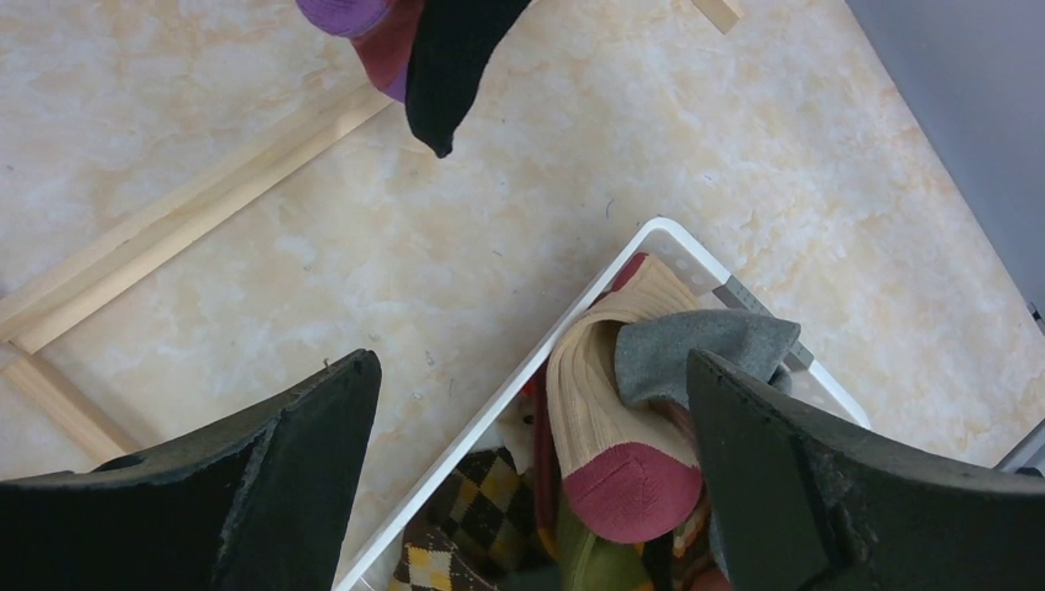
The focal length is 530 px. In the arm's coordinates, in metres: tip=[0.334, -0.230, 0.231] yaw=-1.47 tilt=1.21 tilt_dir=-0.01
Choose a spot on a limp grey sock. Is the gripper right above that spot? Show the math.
Limp grey sock: pixel (746, 337)
Spot straight below the gripper: (437, 427)
Gap right in the image ≈ 0.125 m
Gap up in the image ≈ 0.032 m
Image right, in the arm's axes = (cos(yaw), sin(yaw)) = (cos(-1.47), sin(-1.47)) = (0.101, -0.995)
Image up, in the arm's axes = (-sin(yaw), cos(yaw)) = (0.995, 0.101)
Move = gap right × image right + gap up × image up = 0.125 × (0.101, -0.995) + 0.032 × (0.995, 0.101) = (0.044, -0.121) m
Goal = tip + move = (0.334, -0.230) + (0.044, -0.121) = (0.378, -0.351) m
Length of the move = √(0.044² + (-0.121)²) = 0.129 m
Lined up (within 0.02 m)? 0.129 ≥ 0.02, so no
